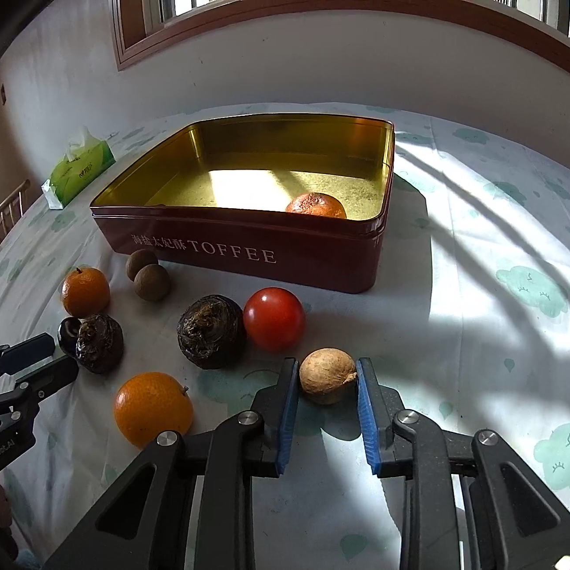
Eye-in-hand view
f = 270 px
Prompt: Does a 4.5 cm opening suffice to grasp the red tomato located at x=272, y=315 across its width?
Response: Yes

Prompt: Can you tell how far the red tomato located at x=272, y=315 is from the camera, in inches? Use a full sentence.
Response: The red tomato located at x=272, y=315 sits 4.7 in from the camera.

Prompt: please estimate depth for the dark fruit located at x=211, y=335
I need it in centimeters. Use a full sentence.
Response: The estimated depth of the dark fruit located at x=211, y=335 from the camera is 11.7 cm.

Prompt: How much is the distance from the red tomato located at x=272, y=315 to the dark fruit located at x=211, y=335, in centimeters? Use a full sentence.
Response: The vector from the red tomato located at x=272, y=315 to the dark fruit located at x=211, y=335 has a length of 3.1 cm.

